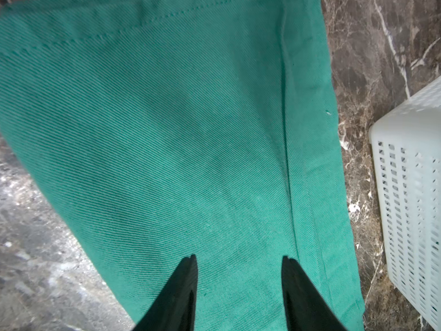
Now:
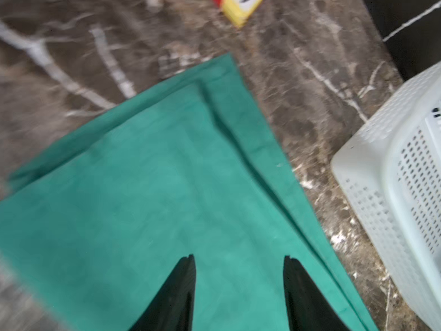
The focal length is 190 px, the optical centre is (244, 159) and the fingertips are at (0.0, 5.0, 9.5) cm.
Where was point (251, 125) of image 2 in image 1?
[314, 57]
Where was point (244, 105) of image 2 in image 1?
[315, 29]
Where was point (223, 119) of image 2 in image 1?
[286, 36]
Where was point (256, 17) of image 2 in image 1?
out of view
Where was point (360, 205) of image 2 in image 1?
[384, 178]
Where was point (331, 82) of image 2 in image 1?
[392, 40]
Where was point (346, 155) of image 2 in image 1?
[396, 121]
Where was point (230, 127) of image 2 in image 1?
[291, 49]
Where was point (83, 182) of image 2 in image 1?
[120, 46]
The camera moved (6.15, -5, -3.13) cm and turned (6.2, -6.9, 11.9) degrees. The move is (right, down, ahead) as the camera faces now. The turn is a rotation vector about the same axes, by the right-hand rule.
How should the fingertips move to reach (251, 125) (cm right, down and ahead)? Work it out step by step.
Match in image 1: (314, 57)
Lens distortion: small
Without the rotation = (314, 57) rotated by (-6.2, 6.9, -11.9) degrees = (316, 64)
Disparity in x = 316 - 251 = 65 px
Pixels from centre = 316 - 244 = 72 px
Depth = (focal length * move right - pixels from centre * move ahead) / disparity = (190 * 6.15 - 72 * (-3.13)) / 65 = (1168.5 - (-225.36)) / 65 = 1393.86 / 65 = 21.4 cm
Right of the camera ~ 0.8 cm
Down from the camera ~ -3.6 cm
Offset = (right, down, depth) - fingertips = (0.8, -3.6, 21.4) - (0.0, 5.0, 9.5) = (0.8, -8.6, 11.9) cm
If I closed now, would that point be between the fingertips? no
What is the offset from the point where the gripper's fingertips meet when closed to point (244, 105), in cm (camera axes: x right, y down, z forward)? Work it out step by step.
Match in image 1: (315, 29)
Lens distortion: small
Without the rotation = (315, 29) rotated by (-6.2, 6.9, -11.9) degrees = (310, 39)
Disparity in x = 310 - 244 = 66 px
Pixels from centre = 310 - 244 = 66 px
Depth = (focal length * move right - pixels from centre * move ahead) / disparity = (190 * 6.15 - 66 * (-3.13)) / 66 = (1168.5 - (-206.58)) / 66 = 1375.08 / 66 = 20.8 cm
Right of the camera ~ 0.0 cm
Down from the camera ~ -5.6 cm
Offset = (right, down, depth) - fingertips = (0.0, -5.6, 20.8) - (0.0, 5.0, 9.5) = (0.0, -10.6, 11.3) cm
If I closed now, would that point be between the fingertips? no
